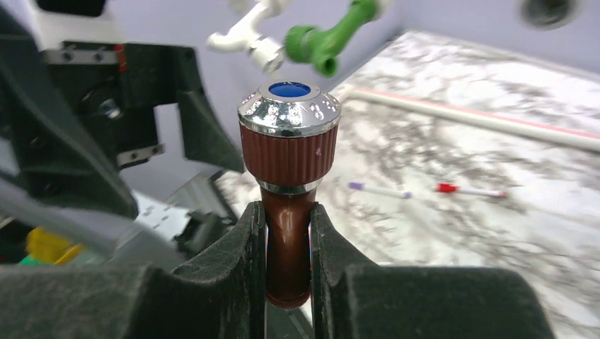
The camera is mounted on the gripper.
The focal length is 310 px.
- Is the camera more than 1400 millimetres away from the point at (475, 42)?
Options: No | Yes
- No
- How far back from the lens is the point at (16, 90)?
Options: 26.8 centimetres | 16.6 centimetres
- 16.6 centimetres
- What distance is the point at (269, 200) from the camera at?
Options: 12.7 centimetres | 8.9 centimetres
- 12.7 centimetres
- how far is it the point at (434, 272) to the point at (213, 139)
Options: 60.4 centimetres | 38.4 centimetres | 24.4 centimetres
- 24.4 centimetres
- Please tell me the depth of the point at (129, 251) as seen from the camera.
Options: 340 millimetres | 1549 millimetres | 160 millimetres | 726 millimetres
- 726 millimetres
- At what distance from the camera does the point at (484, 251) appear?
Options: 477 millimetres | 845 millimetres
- 477 millimetres
